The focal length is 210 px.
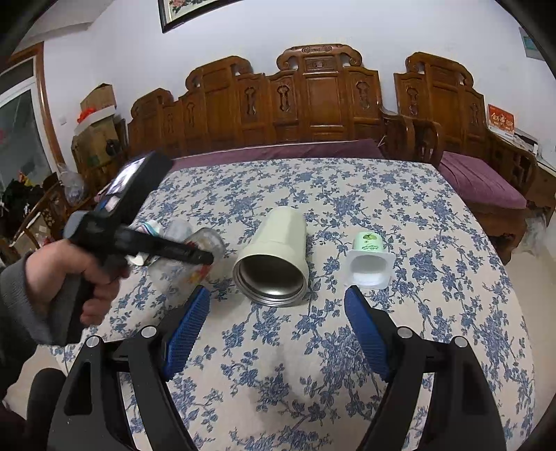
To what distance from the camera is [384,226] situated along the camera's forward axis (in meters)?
0.36

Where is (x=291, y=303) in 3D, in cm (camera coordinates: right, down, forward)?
(1.9, 9.2, 27.3)

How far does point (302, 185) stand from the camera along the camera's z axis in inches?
20.70

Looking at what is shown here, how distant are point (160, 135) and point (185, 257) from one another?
5.846 feet

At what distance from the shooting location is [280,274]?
28.2 cm

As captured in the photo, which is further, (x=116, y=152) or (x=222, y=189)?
(x=116, y=152)

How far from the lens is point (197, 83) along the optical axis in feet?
3.94

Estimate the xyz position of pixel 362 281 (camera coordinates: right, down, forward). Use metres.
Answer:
(0.117, 0.065, 0.271)

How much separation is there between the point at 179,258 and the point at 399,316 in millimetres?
263

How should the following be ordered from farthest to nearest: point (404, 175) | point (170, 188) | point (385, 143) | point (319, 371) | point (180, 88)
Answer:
1. point (180, 88)
2. point (385, 143)
3. point (170, 188)
4. point (404, 175)
5. point (319, 371)

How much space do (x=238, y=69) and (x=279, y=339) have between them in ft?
5.01

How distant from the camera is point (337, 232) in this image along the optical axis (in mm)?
370

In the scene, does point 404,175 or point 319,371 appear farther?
point 404,175

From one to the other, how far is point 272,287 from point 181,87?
1.73 meters

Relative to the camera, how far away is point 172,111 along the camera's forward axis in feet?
4.43

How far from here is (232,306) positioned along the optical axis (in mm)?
281

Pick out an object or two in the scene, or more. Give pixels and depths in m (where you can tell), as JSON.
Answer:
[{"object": "blue-flowered tablecloth", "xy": [348, 194], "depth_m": 0.464}, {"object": "cream tumbler", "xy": [275, 257]}, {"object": "green yoghurt pot", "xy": [369, 258], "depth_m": 0.250}]

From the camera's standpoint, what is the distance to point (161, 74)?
119.6 centimetres
